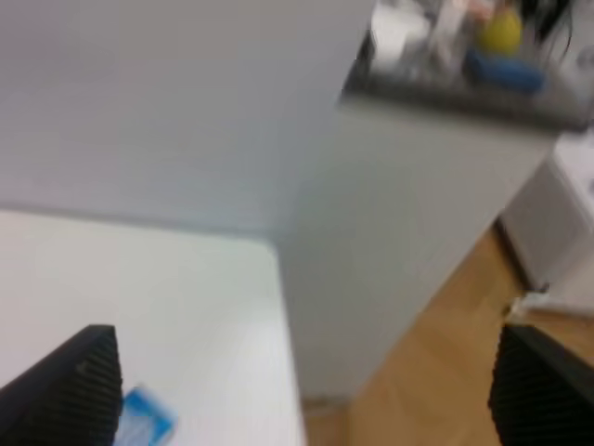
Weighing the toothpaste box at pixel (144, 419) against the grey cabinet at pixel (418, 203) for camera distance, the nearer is the toothpaste box.
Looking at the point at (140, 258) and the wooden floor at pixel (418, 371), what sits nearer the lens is the point at (140, 258).
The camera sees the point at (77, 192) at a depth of 724 mm.
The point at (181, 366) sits 684 mm from the camera.
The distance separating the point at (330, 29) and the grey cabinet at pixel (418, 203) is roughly 374 mm.
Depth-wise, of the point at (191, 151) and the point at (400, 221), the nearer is the point at (191, 151).
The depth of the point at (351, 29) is 607 mm.
